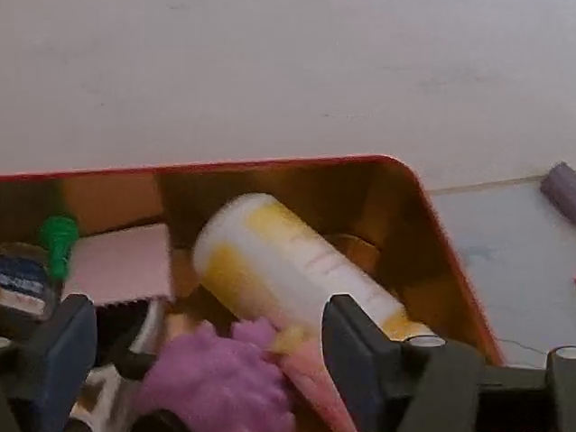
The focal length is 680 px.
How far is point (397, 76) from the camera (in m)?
0.409
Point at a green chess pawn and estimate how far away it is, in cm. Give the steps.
Location: (60, 247)
Opposite edges: (48, 273), (64, 214)
Span in pixels = √((64 - 48)² + (273 - 214)²) = 61 px
Real span ≈ 2.4 cm
Depth = focal length × real span / span in pixels = 680 × 2.4 / 61 = 26.8 cm
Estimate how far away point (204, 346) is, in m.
0.213
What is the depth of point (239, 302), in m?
0.245
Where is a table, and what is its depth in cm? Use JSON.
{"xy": [218, 35], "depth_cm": 41.7}
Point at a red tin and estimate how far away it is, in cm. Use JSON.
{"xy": [452, 261], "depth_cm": 23.6}
